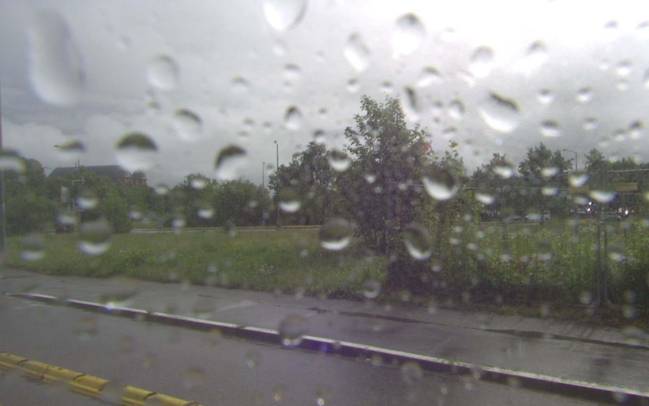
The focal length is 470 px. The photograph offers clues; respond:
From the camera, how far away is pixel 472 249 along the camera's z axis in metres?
7.71

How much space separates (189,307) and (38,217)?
35.5m

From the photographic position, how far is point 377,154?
1616cm

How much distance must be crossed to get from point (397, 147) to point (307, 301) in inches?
324

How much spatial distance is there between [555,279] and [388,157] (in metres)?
9.22

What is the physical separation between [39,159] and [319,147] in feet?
130

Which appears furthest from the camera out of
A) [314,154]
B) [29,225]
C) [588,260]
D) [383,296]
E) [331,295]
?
[314,154]

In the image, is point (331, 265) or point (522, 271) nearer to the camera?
point (522, 271)

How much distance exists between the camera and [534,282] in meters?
6.94

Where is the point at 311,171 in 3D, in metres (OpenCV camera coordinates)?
(-1.41, -3.51, 55.12)

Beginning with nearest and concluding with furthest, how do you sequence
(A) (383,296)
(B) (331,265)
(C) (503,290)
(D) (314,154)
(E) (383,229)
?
1. (C) (503,290)
2. (A) (383,296)
3. (B) (331,265)
4. (E) (383,229)
5. (D) (314,154)

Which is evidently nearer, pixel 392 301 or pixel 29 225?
pixel 392 301

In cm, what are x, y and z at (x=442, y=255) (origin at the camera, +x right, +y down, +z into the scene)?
(208, 88, 811)

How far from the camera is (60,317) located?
7.67 metres

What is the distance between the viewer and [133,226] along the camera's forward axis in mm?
44235

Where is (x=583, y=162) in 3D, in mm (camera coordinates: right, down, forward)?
(36059, -5422, 62897)

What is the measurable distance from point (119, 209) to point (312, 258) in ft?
114

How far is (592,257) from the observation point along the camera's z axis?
248 inches

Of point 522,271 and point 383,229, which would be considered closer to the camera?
point 522,271

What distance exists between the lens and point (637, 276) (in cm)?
598

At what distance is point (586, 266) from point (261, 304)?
6311 mm

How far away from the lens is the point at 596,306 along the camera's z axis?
6244 millimetres

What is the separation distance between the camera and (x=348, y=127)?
1629 cm
